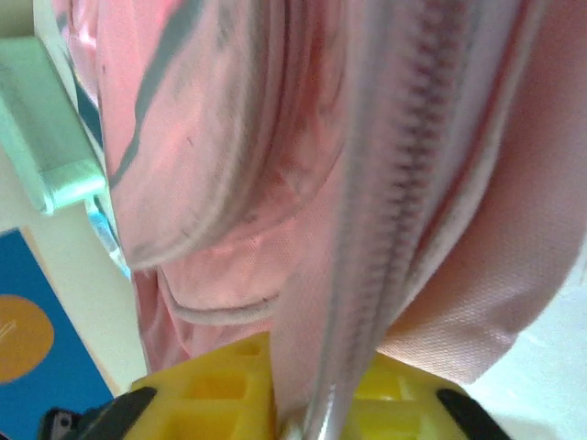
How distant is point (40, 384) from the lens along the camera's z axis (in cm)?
69.7

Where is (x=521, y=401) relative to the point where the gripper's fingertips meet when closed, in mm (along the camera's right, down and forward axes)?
(124, 66, 101)

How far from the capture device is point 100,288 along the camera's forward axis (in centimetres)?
78.4

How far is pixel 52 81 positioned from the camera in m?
0.540

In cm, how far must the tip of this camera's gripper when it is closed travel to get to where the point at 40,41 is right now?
65.6

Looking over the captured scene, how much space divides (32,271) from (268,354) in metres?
0.839

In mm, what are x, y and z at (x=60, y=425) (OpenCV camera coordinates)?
(-145, 129, 224)

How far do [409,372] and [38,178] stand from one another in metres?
0.618

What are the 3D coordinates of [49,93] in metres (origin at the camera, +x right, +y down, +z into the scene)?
(-0.364, -0.190, 0.537)

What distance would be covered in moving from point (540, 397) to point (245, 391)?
0.632ft

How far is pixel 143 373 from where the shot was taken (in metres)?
0.797

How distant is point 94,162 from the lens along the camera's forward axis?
1.873ft

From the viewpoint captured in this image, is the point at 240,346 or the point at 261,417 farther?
the point at 240,346

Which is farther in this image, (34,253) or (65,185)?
(34,253)

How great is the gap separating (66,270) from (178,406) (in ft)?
2.748

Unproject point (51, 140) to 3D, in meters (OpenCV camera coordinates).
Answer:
(-0.361, -0.120, 0.537)

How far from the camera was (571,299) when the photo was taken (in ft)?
0.509

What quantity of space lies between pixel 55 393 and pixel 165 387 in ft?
2.759

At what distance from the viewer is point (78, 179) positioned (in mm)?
560

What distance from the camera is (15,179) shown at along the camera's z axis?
73.9cm

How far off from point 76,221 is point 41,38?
0.383 m

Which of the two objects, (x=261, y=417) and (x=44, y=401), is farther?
(x=44, y=401)

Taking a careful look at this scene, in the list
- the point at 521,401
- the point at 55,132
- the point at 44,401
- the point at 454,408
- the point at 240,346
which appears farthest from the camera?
the point at 44,401

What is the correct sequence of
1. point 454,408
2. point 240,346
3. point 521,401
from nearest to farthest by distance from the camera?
point 454,408 → point 240,346 → point 521,401

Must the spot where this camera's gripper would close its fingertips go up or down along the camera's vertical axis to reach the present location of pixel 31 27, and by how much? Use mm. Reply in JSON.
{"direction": "up", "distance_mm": 330}

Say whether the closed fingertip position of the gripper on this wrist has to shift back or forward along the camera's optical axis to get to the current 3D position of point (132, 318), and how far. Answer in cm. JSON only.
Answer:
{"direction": "forward", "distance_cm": 71.3}

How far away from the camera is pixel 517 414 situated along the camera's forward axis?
200 millimetres
